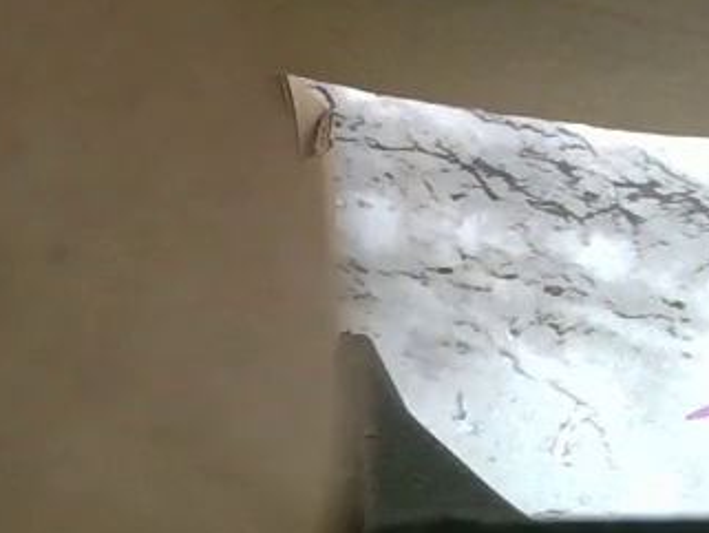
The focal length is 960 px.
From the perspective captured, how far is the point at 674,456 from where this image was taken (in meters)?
0.175

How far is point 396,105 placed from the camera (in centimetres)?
16.2

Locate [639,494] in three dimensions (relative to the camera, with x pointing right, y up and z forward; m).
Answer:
(0.052, -0.042, 0.178)

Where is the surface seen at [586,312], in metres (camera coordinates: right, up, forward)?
(0.041, -0.008, 0.169)

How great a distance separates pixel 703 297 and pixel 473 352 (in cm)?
4.1

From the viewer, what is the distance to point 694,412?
0.173 meters

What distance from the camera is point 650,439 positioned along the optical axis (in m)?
0.175

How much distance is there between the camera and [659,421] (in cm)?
17.4

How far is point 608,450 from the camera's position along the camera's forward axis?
175 millimetres

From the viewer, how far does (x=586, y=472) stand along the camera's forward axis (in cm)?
17.6

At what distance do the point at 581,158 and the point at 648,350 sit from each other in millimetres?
37

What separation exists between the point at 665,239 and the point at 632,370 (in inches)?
0.95

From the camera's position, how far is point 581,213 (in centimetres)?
16.5

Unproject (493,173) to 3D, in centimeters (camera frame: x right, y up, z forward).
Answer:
(2.4, 1.6, 16.4)

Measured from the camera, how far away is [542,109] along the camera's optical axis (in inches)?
6.32
